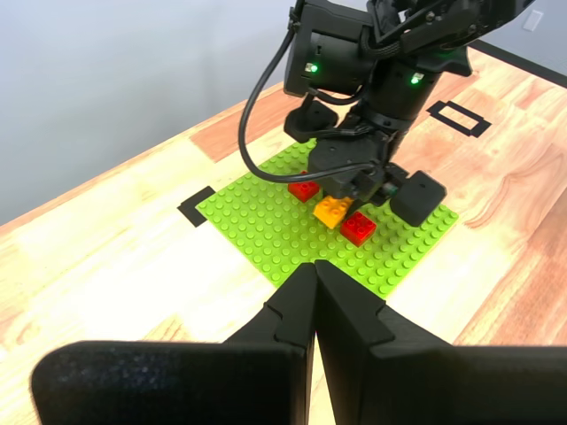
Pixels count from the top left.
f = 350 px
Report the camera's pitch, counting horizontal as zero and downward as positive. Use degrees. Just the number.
52
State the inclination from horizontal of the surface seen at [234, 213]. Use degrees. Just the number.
1
